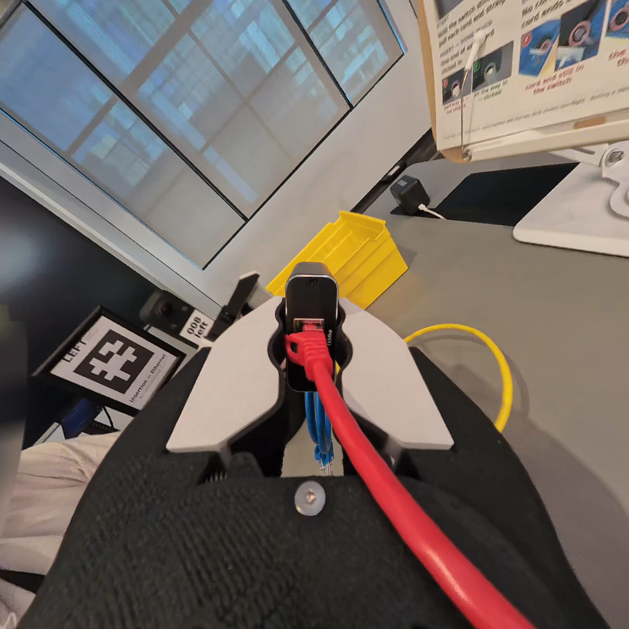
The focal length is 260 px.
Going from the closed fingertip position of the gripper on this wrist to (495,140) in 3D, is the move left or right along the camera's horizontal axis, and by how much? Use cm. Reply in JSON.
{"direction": "right", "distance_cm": 17.6}

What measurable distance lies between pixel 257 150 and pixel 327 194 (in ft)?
2.66

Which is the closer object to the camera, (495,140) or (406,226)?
(495,140)

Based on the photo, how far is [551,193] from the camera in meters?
0.35

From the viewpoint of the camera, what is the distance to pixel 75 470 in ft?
1.18

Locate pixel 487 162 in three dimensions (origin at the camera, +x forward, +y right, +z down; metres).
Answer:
(0.500, 0.328, -0.288)

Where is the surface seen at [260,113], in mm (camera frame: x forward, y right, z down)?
(2495, -506, -1897)

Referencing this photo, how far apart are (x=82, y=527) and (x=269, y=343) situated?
2.41 inches

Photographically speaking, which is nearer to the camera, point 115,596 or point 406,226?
point 115,596

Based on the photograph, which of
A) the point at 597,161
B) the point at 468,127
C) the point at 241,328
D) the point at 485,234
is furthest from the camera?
the point at 485,234

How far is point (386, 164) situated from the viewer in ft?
9.55

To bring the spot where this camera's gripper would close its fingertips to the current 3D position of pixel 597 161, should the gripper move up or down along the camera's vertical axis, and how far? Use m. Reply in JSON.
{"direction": "up", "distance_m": 0.167}

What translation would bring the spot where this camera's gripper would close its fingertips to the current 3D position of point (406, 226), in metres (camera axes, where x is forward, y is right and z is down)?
(0.412, 0.196, -0.178)

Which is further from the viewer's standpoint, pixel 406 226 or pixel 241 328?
pixel 406 226

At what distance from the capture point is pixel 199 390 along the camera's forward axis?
7.8 centimetres

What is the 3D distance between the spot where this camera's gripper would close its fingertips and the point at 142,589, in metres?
0.12

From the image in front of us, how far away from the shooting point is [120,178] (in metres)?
2.37

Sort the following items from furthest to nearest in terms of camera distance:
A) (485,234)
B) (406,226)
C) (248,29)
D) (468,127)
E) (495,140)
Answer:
(248,29) → (406,226) → (485,234) → (468,127) → (495,140)

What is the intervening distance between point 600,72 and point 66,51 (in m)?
3.31

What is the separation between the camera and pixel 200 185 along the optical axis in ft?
8.39

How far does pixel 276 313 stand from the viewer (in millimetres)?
113

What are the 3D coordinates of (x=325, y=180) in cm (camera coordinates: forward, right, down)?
(280.7, 12.0, -142.7)

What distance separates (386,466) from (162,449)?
5.2 centimetres

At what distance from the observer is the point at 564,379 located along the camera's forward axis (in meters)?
0.23

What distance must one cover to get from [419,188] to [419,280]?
227 mm

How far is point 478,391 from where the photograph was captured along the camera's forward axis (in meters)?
0.27

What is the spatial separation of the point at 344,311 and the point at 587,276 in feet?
0.99
